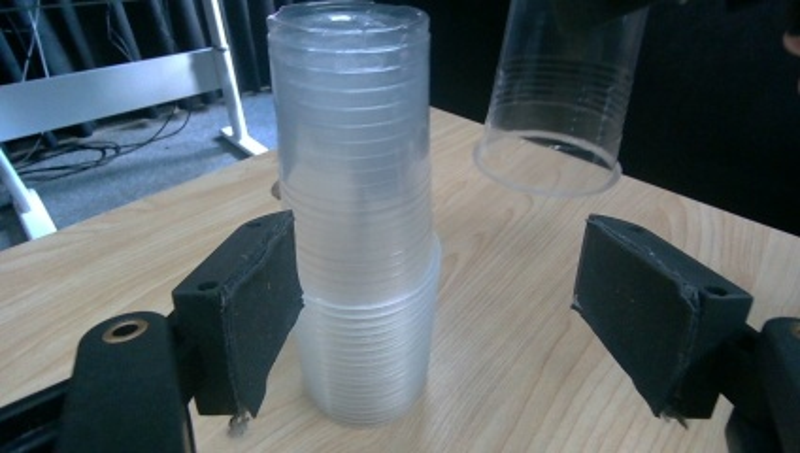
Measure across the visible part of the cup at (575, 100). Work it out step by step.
Physical size ≈ 5.2 cm
Edge pixels: (492, 87), (624, 108)
Apparent size = sqrt((624 - 492)^2 + (108 - 87)^2) = 134 px
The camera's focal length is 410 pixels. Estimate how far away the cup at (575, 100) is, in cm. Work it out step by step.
Depth = focal length * physical size / apparent size = 410 * 5.2 / 134 = 15.9 cm
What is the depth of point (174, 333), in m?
0.06
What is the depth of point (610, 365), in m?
0.24
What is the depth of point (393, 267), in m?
0.15
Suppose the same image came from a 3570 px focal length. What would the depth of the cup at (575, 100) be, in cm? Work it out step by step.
Depth = focal length * physical size / apparent size = 3570 * 5.2 / 134 = 138.5 cm
